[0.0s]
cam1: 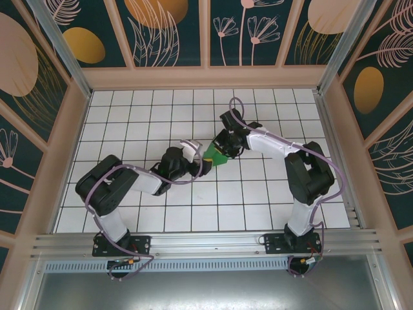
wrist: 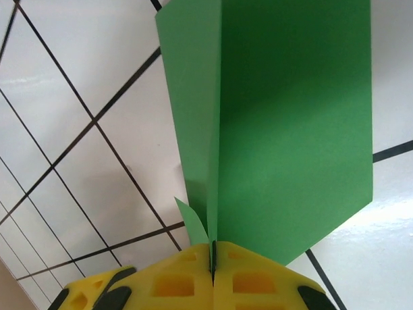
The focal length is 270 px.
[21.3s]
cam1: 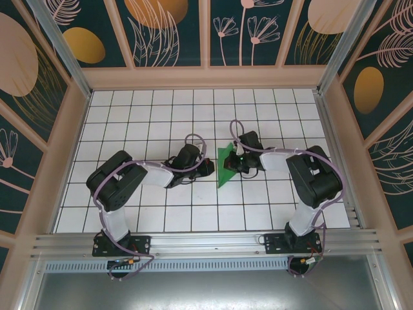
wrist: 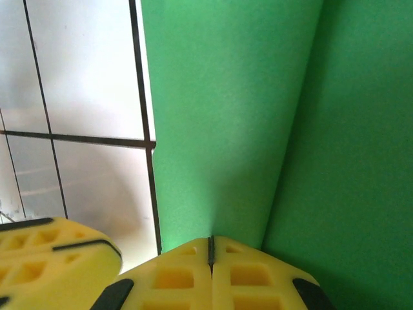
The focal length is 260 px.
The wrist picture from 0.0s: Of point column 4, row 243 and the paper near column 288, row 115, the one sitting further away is point column 4, row 243.
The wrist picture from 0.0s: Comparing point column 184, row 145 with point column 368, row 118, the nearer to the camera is point column 368, row 118.
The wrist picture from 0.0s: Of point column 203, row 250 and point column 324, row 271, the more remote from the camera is point column 324, row 271.
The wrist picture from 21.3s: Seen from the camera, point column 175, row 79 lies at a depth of 0.09 metres.
